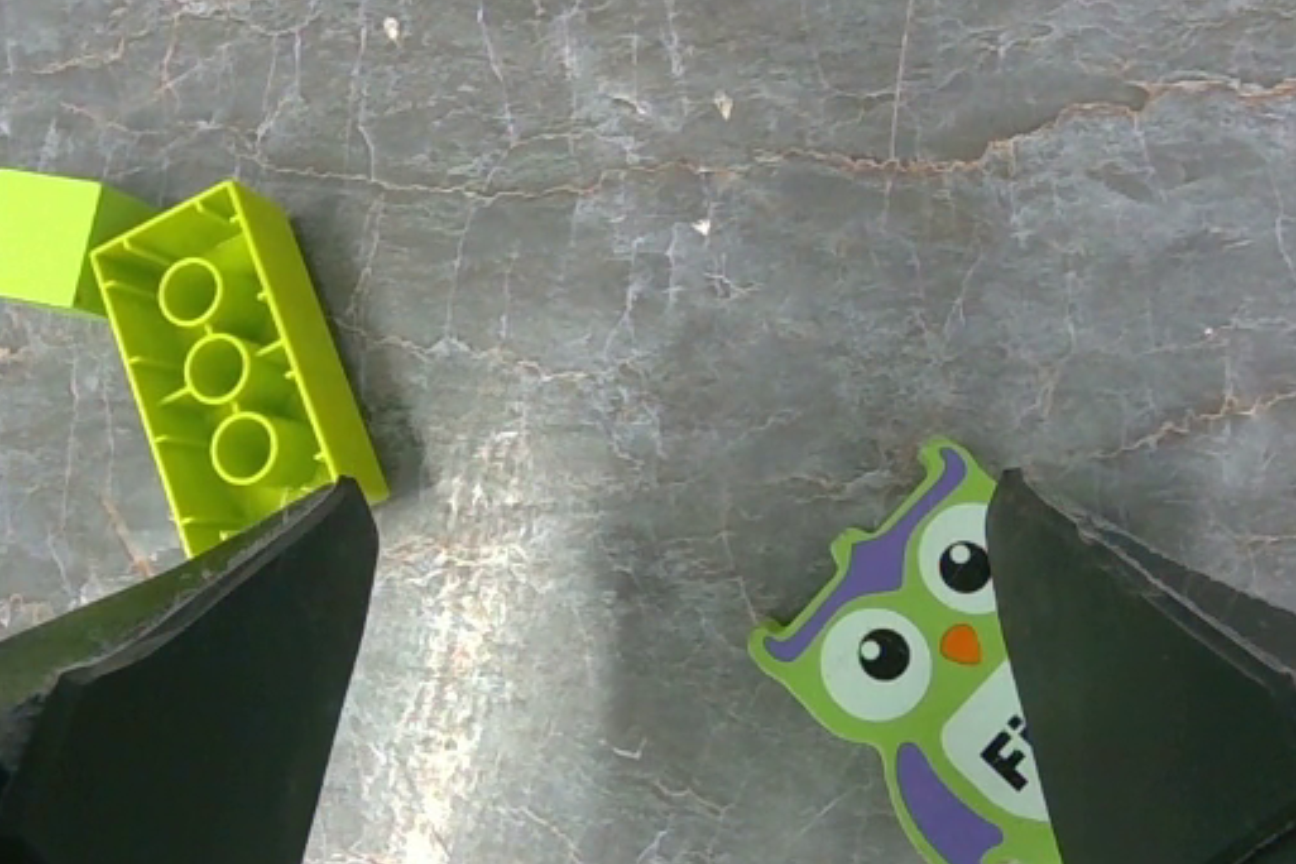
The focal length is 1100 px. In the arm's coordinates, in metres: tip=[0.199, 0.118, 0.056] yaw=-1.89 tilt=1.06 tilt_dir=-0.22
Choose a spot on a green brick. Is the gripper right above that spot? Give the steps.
Green brick: at (51, 216)
Spot straight below the gripper: (730, 520)
Error right in the picture: about -0.124 m
Error up in the picture: about 0.057 m
Picture right, in the arm's axes = (cos(yaw), sin(yaw)) = (cos(-1.89), sin(-1.89)) = (-0.314, -0.949)
Picture up, in the arm's axes = (-sin(yaw), cos(yaw)) = (0.949, -0.314)
Move = error right * picture right + error up * picture up = -0.124 * (-0.314, -0.949) + 0.057 * (0.949, -0.314) = (0.093, 0.100) m
Goal = tip + move = (0.199, 0.118) + (0.093, 0.100) = (0.292, 0.218) m
Length of the move = sqrt(0.093^2 + 0.100^2) = 0.137 m
Lined up (within 0.02 m)? 0.137 >= 0.02, so no
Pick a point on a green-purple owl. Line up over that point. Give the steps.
Green-purple owl: at (893, 655)
Spot straight below the gripper: (730, 520)
Error right in the picture: about 0.028 m
Error up in the picture: about -0.022 m
Picture right, in the arm's axes = (cos(yaw), sin(yaw)) = (cos(-1.89), sin(-1.89)) = (-0.314, -0.949)
Picture up, in the arm's axes = (-sin(yaw), cos(yaw)) = (0.949, -0.314)
Move = error right * picture right + error up * picture up = 0.028 * (-0.314, -0.949) + (-0.022) * (0.949, -0.314) = (-0.030, -0.020) m
Goal = tip + move = (0.199, 0.118) + (-0.030, -0.020) = (0.169, 0.098) m
Length of the move = sqrt((-0.030)^2 + (-0.020)^2) = 0.036 m
Lined up before the move (within 0.02 m)? 0.036 >= 0.02, so no
